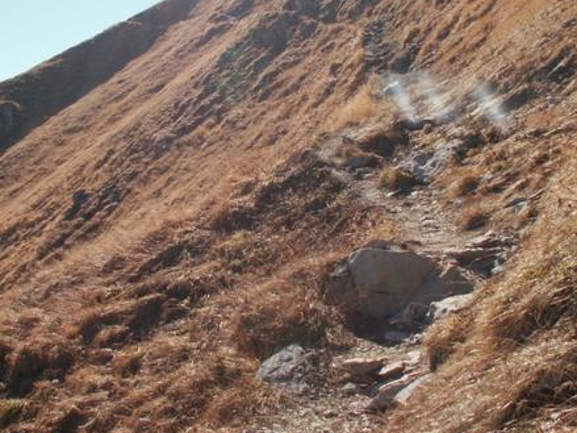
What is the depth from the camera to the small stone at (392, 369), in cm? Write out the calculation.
Opposite edges: (376, 374), (406, 366)
Physical span parallel to the image plane ≈ 40.4 cm
Span in pixels = √((406 − 376)² + (374 − 366)²) = 31 px
Focal length ≈ 550 px
Depth = focal length × physical span / span in pixels = 550 × 40.4 / 31 = 716.8 cm
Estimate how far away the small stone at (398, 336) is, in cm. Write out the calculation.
Opposite edges: (383, 336), (410, 336)
Physical span parallel to the image plane ≈ 39.2 cm
Span in pixels = 410 − 383 = 27 px
Depth = focal length × physical span / span in pixels = 550 × 39.2 / 27 = 798.5 cm
